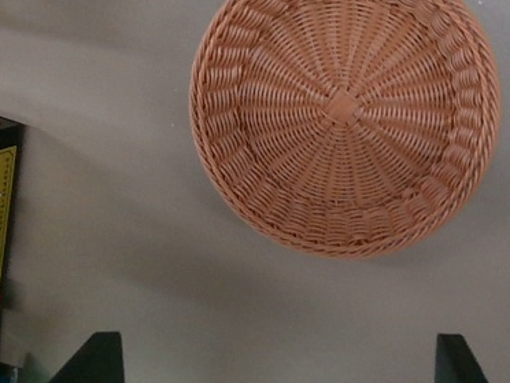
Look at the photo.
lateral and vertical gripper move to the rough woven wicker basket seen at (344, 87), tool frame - right: 3.6cm; up: 7.3cm
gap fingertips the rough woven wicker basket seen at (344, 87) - 39.5cm
